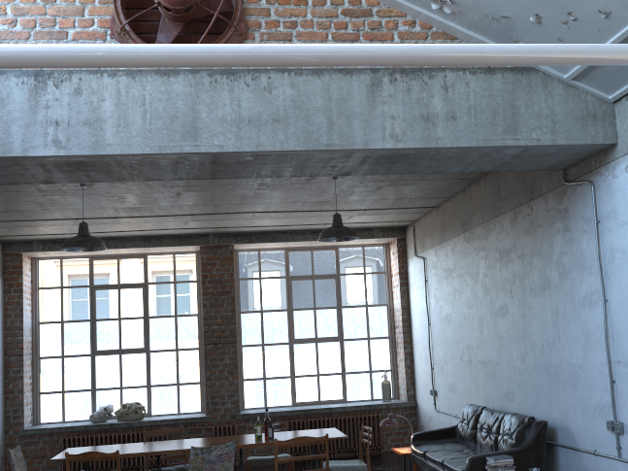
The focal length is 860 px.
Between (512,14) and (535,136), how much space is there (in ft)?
3.52

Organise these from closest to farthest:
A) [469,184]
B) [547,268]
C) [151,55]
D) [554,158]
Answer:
[151,55]
[554,158]
[547,268]
[469,184]

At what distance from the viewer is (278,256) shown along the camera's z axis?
15.8 meters

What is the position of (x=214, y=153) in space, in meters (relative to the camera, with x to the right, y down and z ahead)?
(-0.77, -0.64, 6.77)

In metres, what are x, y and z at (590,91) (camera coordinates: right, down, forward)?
(2.31, -1.20, 7.07)

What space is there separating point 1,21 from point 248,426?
6.27 m

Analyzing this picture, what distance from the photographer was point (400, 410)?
14932 mm

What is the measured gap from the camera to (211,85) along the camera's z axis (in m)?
6.76

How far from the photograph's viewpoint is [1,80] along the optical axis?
6.60 metres

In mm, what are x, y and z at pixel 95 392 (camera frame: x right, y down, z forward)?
(-3776, 2726, 15176)

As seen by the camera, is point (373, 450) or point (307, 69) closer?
point (307, 69)

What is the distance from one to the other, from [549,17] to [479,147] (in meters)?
1.19

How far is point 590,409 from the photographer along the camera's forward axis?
7.83m

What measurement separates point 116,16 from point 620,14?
3.78 metres

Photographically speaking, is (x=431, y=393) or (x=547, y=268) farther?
(x=431, y=393)

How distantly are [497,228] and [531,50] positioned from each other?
22.2 ft

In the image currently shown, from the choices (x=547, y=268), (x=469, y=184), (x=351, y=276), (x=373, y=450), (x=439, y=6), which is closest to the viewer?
(x=439, y=6)

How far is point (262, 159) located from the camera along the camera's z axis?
7.05m

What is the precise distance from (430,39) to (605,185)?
198 cm

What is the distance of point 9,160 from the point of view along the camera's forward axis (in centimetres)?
667

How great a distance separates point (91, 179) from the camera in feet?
24.6

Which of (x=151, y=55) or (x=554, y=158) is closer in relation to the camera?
(x=151, y=55)

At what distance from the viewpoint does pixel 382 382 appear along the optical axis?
1527 cm
